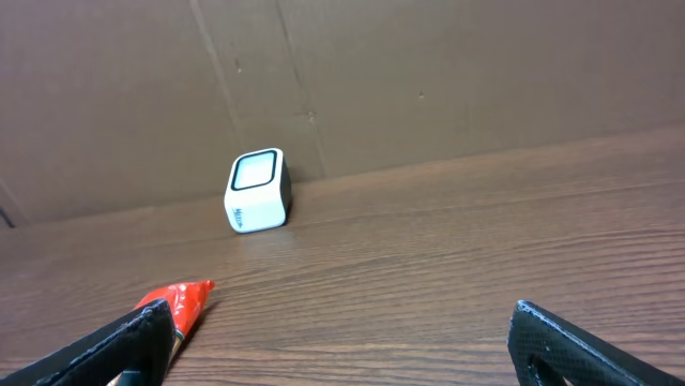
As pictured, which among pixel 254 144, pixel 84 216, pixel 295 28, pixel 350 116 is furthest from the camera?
pixel 84 216

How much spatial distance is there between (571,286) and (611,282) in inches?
1.33

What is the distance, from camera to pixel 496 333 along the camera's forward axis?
0.29 meters

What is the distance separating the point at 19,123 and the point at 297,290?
0.76 m

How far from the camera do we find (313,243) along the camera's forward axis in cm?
47.4

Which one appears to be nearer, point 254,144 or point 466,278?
point 466,278

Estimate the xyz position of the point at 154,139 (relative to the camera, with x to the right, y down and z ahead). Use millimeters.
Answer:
(-372, -104, 697)

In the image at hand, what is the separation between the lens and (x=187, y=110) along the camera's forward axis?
2.156ft

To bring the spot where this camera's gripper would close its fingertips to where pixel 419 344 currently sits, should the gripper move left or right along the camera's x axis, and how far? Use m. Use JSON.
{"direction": "right", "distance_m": 0.068}

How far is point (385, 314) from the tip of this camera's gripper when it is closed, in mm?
257

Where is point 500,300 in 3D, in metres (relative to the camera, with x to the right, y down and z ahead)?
(0.147, 0.100, 0.316)

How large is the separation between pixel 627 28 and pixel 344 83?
1.371ft

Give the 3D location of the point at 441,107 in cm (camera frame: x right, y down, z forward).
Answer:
(17.1, -14.0, 58.1)

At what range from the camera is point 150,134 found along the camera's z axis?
0.69m

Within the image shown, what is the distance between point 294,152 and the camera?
66.1 centimetres

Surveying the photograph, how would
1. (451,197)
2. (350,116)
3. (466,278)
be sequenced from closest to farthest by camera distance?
(466,278)
(451,197)
(350,116)

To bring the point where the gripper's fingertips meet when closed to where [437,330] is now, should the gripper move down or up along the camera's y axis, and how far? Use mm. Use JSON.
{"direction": "down", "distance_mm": 87}

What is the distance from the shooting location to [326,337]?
1.069 ft

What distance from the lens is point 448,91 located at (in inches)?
22.36

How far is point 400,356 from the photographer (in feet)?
0.95

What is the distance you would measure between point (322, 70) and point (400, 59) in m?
0.13

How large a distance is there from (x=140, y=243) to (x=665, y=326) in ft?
2.24

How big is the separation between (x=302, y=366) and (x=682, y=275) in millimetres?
338

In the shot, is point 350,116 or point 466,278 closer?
point 466,278

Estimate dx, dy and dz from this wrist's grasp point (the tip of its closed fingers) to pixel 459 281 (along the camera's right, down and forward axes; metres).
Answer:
(0.122, 0.056, 0.255)

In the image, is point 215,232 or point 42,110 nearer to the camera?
point 215,232

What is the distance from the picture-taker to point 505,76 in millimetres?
544
